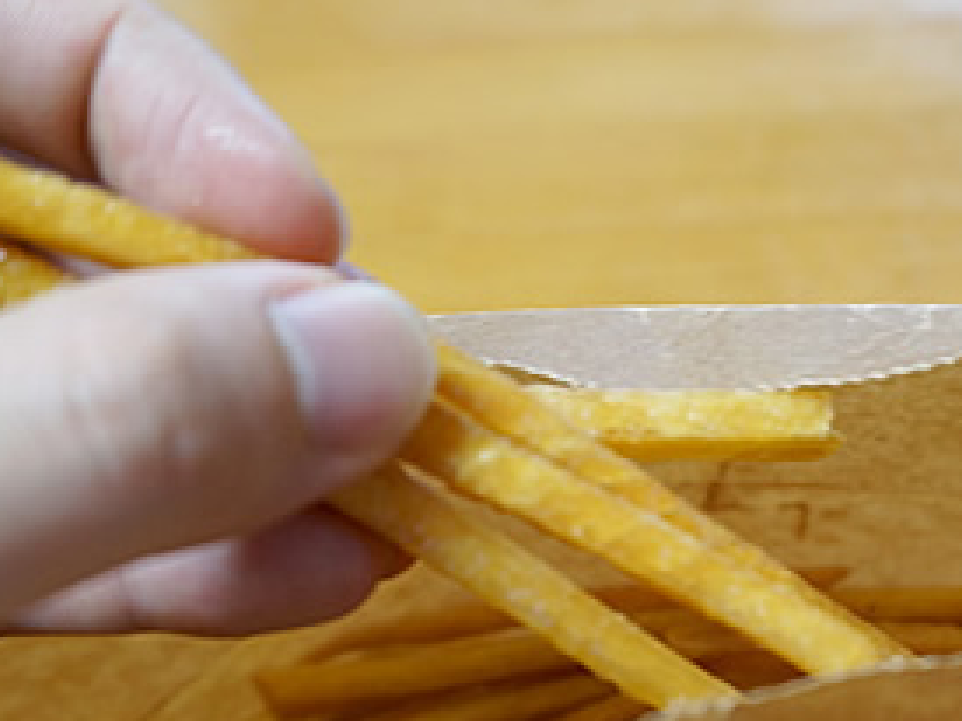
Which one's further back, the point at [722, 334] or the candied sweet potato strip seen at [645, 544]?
point at [722, 334]

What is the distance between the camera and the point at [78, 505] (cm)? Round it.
16

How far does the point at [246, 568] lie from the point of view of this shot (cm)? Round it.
23

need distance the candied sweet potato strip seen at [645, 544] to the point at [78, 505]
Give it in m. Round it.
0.05

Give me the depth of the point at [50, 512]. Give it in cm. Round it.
16

